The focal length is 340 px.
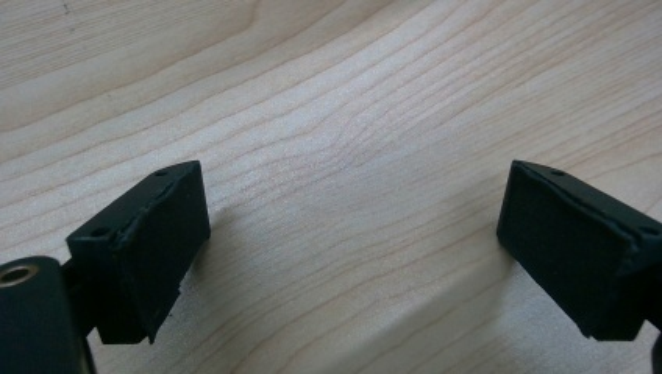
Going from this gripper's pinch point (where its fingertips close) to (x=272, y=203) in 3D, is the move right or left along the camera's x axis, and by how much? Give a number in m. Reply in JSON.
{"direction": "left", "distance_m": 0.028}

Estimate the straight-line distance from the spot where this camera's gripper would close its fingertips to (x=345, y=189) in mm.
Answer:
6

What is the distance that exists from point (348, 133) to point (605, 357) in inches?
3.88

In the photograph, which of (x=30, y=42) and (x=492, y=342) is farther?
(x=30, y=42)

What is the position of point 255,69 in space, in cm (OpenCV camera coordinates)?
(-2.9, -4.4, 12.7)

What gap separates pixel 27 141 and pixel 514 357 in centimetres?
16.7

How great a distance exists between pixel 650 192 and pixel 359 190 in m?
0.096

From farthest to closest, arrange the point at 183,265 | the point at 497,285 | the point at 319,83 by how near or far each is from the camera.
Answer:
1. the point at 319,83
2. the point at 497,285
3. the point at 183,265

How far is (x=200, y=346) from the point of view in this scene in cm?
9.2

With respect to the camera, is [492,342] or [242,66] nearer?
[492,342]

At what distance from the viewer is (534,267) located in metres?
0.082

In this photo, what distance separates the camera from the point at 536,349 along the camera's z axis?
0.304ft

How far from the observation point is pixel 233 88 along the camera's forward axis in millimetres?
124

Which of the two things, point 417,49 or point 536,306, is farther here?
point 417,49

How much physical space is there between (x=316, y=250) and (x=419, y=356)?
0.041 m

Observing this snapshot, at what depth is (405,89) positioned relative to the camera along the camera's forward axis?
12.5 cm

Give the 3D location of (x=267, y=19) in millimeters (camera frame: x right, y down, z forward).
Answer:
(-26, -68, 137)

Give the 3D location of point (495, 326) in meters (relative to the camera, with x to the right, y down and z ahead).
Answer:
(0.046, 0.039, 0.095)

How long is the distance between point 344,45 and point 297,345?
10.7 cm

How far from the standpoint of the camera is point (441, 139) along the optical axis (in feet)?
0.385

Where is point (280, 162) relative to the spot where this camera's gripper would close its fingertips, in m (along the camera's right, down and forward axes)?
(-0.027, -0.010, 0.001)

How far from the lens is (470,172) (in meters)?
0.113

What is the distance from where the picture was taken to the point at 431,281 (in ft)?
0.326

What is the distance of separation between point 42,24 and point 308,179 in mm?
126

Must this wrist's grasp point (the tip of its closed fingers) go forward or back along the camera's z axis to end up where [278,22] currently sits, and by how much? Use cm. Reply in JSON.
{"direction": "forward", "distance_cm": 2.5}

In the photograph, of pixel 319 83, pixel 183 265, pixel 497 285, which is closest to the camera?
pixel 183 265

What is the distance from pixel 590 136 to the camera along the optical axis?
0.119m
